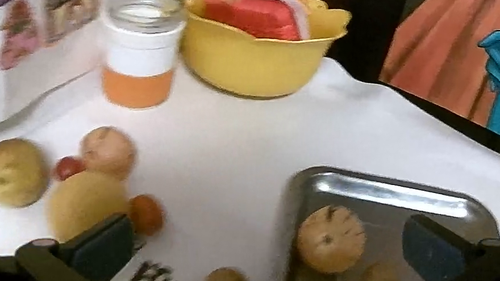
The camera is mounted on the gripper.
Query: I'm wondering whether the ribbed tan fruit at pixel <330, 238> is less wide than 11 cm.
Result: yes
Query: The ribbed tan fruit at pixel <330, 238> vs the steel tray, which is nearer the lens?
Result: the ribbed tan fruit
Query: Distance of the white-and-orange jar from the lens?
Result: 39.6 cm
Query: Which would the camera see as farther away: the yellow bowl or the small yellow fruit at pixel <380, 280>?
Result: the yellow bowl
